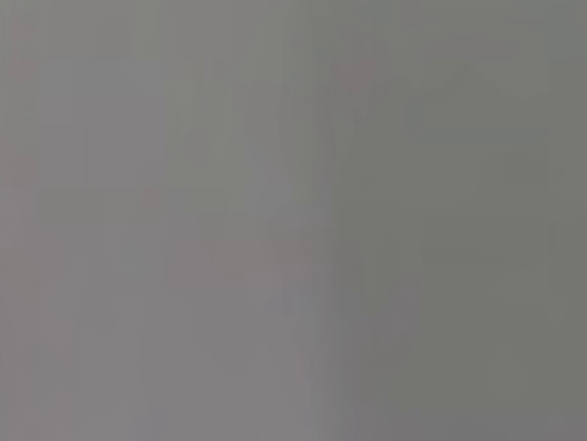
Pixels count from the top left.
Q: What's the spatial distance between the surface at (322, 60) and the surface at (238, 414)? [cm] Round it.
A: I'd say 19 centimeters.
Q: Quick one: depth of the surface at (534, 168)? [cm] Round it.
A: 48 centimeters or so.
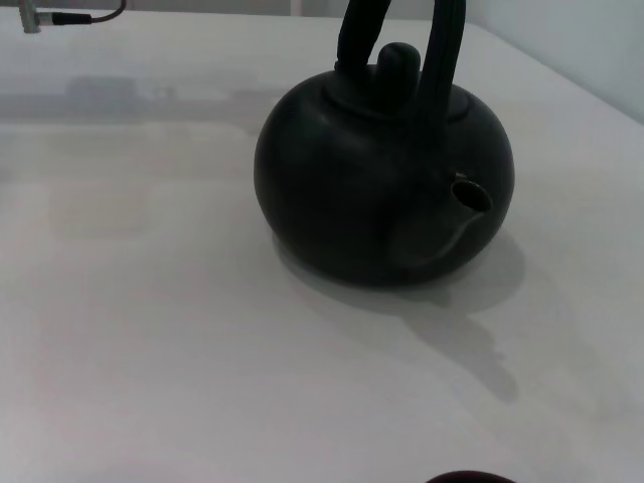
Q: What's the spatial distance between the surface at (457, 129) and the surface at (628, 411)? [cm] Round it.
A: I'd say 14 centimeters.
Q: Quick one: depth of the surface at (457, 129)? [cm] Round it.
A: 27 centimeters or so.
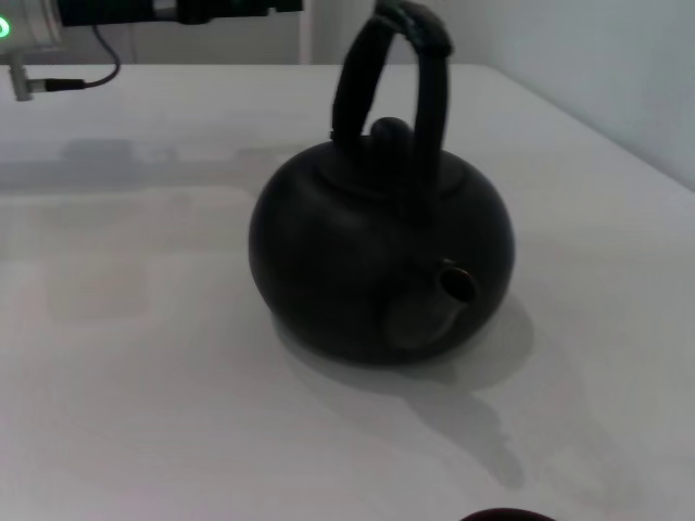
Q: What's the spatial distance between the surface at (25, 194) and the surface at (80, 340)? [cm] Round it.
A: I'd say 17 centimeters.
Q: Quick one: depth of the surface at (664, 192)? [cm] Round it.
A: 51 centimeters or so.
